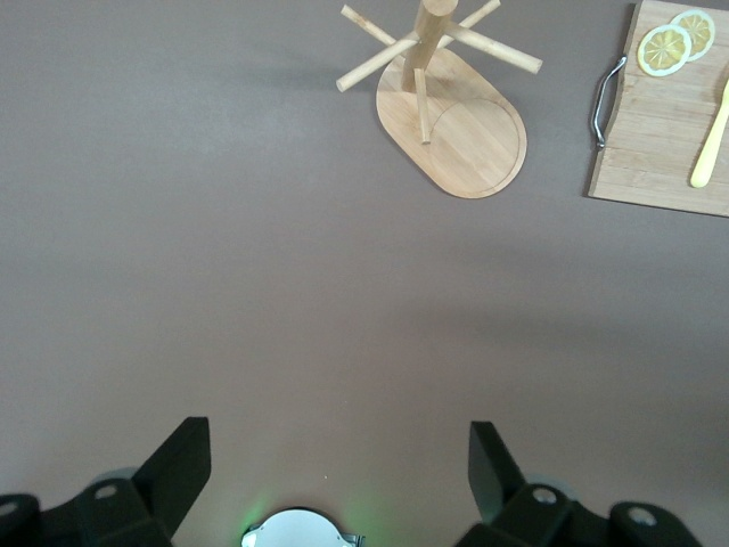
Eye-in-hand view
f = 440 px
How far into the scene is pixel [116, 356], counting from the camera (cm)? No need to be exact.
66 cm
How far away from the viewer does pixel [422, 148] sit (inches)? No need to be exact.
23 in
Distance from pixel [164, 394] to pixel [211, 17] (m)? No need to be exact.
0.54 m
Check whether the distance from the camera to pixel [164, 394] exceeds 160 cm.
No
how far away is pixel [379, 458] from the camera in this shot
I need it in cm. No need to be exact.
70 cm
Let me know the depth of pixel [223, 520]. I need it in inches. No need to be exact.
29 in
